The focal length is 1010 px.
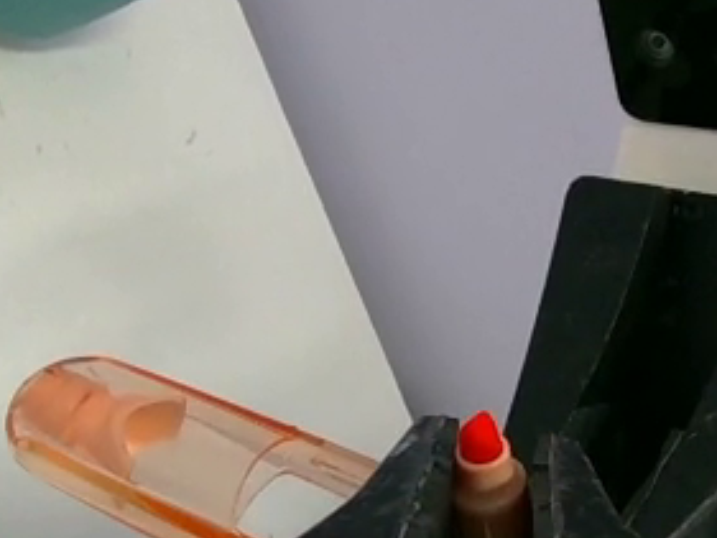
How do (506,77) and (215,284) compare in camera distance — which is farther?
(506,77)

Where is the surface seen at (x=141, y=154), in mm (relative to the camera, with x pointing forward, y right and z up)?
(650, -129, 69)

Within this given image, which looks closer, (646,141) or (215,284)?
(646,141)

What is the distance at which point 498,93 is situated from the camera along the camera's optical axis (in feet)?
2.54

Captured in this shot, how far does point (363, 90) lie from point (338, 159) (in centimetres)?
6.2

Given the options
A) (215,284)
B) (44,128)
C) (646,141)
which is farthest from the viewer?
(215,284)

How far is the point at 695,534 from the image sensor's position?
0.17m

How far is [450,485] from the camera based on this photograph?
0.12 metres

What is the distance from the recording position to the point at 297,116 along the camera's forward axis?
854mm

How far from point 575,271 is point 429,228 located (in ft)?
2.06

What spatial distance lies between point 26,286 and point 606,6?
15.88 inches

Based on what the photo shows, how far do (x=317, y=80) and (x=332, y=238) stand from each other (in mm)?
131

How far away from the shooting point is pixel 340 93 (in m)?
0.83

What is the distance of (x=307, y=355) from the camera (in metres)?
0.73

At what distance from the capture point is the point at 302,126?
85.4cm

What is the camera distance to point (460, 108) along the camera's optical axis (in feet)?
2.60

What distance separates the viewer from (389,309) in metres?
0.86

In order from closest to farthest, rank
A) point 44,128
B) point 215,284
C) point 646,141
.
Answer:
point 646,141 < point 44,128 < point 215,284

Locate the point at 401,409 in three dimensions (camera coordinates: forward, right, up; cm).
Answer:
(82.2, 3.6, -11.5)

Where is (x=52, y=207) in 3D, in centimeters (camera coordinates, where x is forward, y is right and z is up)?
(57.6, -16.1, 3.2)

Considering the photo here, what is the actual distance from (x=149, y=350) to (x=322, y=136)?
1.003 feet

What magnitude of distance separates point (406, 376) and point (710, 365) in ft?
2.25
